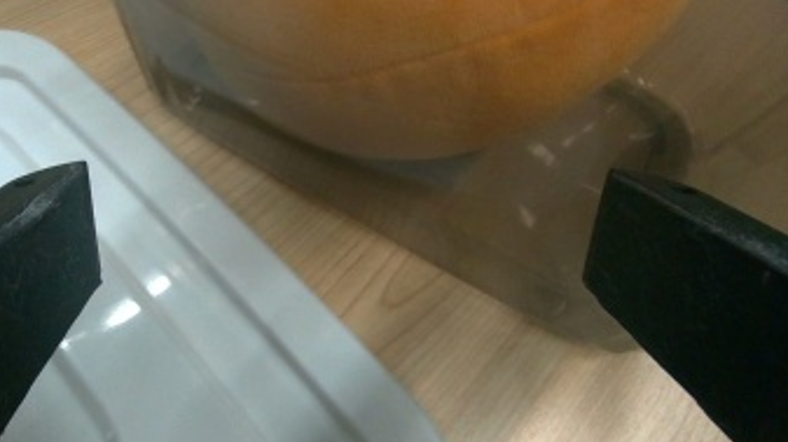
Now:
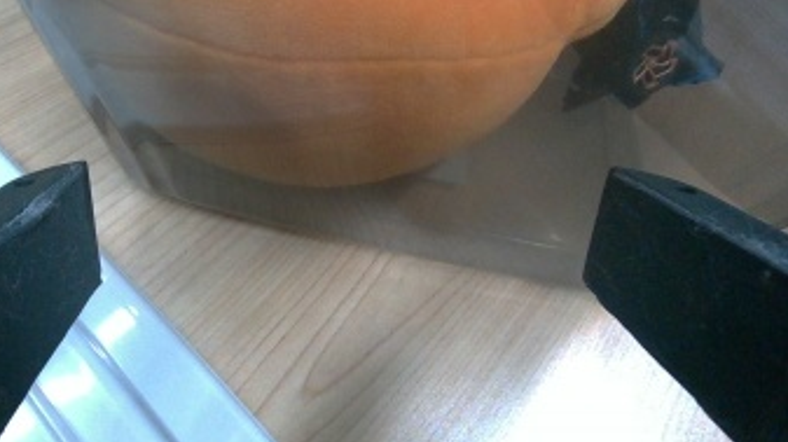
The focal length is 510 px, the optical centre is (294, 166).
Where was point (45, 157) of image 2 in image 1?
[128, 89]
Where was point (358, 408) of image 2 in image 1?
[432, 319]
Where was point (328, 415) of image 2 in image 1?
[405, 324]
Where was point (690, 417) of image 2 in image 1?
hidden
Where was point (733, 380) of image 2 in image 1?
on the gripper
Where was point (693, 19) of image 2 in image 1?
out of view
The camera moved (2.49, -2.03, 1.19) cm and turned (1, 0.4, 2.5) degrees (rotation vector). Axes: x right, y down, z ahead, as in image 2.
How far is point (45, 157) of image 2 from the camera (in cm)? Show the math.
Same point in image 1: (128, 89)
Lens distortion: small
Without the rotation = (128, 89) rotated by (-1, -0.4, -2.5) degrees = (121, 105)
Shift in x = 121 - 45 = 76 px
Pixels from centre = 121 - 294 = -173 px
Depth = (focal length · move right - pixels from centre · move ahead) / shift = (510 · 2.49 - (-173) · 1.19) / 76 = (1269.9 - (-205.87)) / 76 = 1475.77 / 76 = 19.4 cm
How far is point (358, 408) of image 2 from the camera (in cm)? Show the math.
Same point in image 1: (432, 319)
Lens distortion: small
Without the rotation = (432, 319) rotated by (-1, -0.4, -2.5) degrees = (436, 322)
Shift in y = 322 - 408 = -86 px
Pixels from centre = 322 - 166 = 156 px
Depth = (focal length · move down - pixels from centre · move ahead) / shift = (510 · (-2.03) - 156 · 1.19) / (-86) = (-1035.3 - 185.64) / (-86) = -1220.94 / (-86) = 14.2 cm
